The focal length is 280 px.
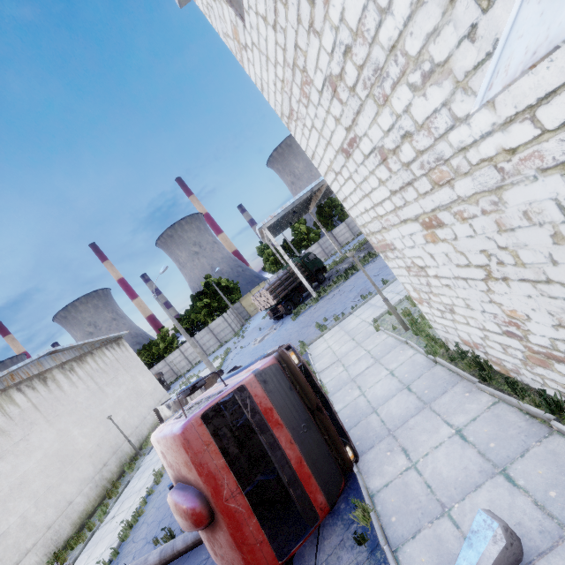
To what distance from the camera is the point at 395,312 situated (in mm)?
9547

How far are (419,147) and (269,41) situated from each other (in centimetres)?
353

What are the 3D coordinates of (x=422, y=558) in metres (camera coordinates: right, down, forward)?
(1.93, 3.80, 3.89)

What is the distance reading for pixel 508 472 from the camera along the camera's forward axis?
4.10 m

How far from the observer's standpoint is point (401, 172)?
4.19m

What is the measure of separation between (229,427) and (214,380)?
243cm

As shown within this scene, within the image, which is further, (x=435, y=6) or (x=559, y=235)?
(x=559, y=235)

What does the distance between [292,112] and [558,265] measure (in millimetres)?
5426

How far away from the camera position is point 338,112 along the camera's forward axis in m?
4.59

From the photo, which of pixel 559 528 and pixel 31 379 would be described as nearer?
pixel 559 528

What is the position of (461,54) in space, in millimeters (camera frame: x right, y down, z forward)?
(1517, -1936, 2396)

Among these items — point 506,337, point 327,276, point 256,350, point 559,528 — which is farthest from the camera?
point 327,276

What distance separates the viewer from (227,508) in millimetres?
4586

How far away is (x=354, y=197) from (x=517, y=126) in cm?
391

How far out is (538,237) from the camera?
9.53 ft

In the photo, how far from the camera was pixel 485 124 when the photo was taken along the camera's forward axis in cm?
262

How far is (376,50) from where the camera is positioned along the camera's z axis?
123 inches

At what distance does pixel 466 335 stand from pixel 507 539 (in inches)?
141

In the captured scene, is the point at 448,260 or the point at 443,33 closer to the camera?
the point at 443,33

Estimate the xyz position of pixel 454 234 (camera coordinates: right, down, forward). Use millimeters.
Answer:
(2474, -693, 4070)

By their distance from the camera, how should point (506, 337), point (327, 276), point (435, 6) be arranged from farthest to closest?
point (327, 276) > point (506, 337) > point (435, 6)

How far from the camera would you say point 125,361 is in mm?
24234

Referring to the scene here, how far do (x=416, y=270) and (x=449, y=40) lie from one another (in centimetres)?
424
